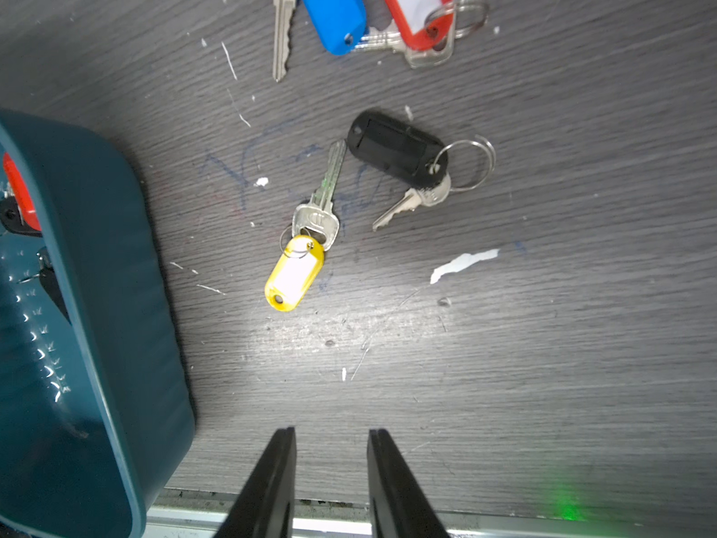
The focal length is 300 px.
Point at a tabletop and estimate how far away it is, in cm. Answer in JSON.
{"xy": [528, 372], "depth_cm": 15.7}
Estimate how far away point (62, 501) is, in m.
0.203
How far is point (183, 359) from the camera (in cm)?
21.9
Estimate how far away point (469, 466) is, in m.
0.181
